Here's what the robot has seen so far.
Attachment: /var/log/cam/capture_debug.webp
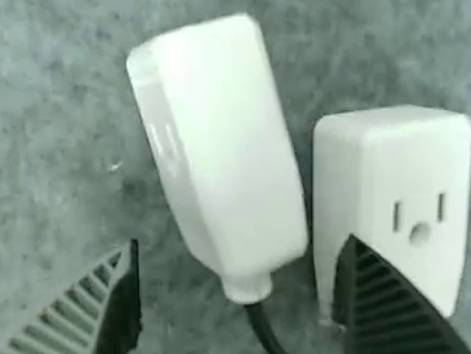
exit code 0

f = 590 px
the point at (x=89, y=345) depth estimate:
0.092 metres
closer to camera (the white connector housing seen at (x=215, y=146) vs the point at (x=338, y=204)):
the white connector housing seen at (x=215, y=146)
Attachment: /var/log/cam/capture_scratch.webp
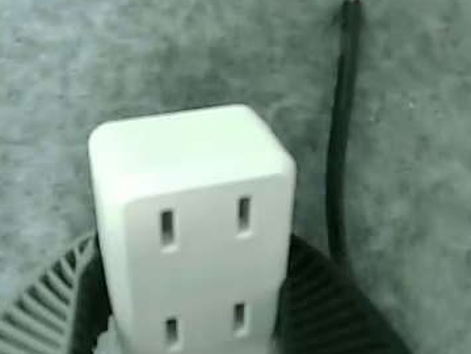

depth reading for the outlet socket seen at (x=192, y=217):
0.092 metres
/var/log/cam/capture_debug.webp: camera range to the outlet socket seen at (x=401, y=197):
0.130 metres
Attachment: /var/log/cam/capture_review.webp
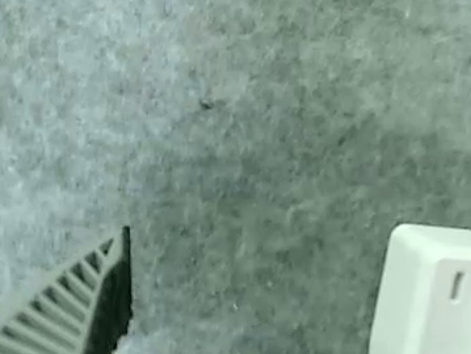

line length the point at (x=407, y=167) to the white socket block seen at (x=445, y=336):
0.045 metres
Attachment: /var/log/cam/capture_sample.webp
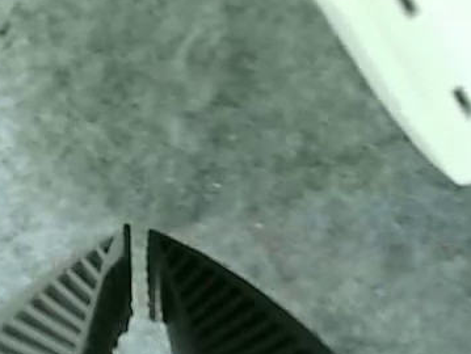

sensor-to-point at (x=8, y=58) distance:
0.115 metres
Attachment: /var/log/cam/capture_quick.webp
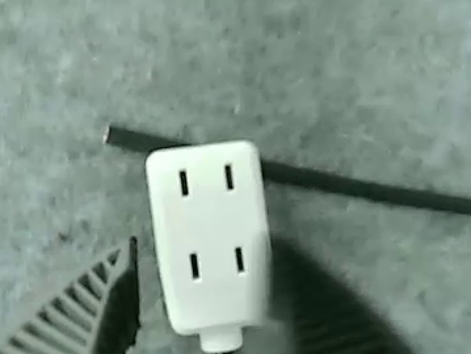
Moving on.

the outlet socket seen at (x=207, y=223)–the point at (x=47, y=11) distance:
0.080 metres
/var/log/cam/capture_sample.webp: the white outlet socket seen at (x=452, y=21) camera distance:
0.094 metres
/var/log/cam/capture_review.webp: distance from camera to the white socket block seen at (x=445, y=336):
0.144 metres
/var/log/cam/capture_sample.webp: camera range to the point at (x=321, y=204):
0.128 metres
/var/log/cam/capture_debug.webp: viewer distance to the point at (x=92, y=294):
0.104 metres
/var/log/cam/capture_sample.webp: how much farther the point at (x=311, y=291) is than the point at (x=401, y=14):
0.043 metres
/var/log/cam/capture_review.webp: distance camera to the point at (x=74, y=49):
0.147 metres
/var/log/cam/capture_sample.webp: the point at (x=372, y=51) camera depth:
0.096 metres
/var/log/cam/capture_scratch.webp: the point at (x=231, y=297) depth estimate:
0.104 metres
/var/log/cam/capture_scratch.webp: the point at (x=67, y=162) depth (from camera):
0.123 metres
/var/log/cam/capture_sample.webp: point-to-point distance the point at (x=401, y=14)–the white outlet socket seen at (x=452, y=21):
0.008 metres
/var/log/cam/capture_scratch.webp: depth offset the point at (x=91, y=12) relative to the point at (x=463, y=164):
-0.020 metres
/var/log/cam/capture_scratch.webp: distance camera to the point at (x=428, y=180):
0.138 metres
